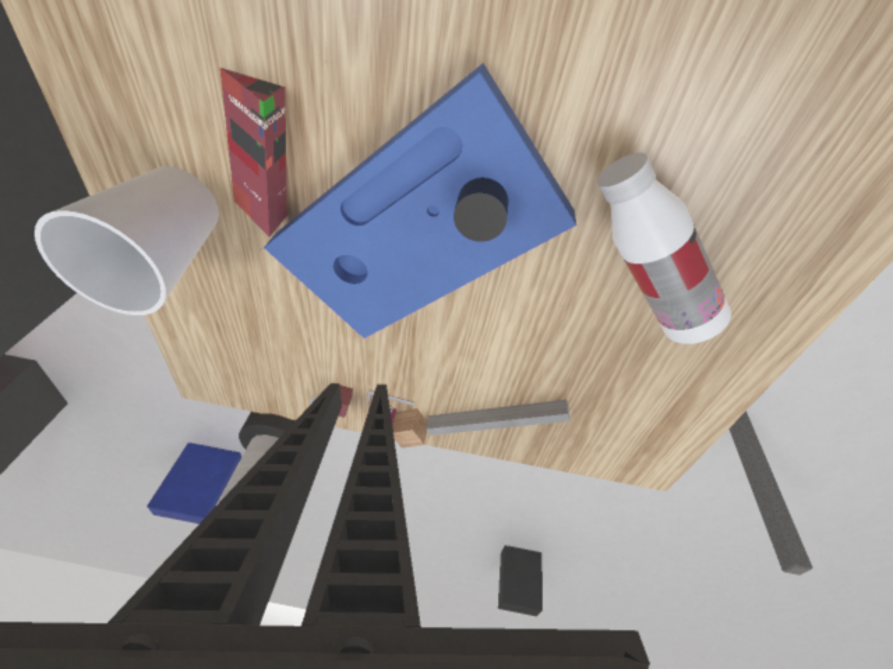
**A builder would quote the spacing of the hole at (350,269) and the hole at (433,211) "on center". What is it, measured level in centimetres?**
9 cm

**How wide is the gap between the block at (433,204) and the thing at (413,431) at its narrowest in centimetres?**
13 cm

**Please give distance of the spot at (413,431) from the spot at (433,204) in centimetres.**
26 cm

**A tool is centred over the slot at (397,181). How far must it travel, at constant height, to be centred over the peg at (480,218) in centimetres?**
6 cm

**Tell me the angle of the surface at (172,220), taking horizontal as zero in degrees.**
83°

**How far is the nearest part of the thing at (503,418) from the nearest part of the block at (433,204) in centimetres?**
14 cm

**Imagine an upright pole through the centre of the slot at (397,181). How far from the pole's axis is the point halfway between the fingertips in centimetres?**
3 cm

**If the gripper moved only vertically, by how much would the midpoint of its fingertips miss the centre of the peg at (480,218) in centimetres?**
3 cm

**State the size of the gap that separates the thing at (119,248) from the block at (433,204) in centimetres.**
4 cm

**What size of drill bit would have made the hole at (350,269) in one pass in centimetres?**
3 cm

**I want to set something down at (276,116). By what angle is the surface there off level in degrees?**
90°

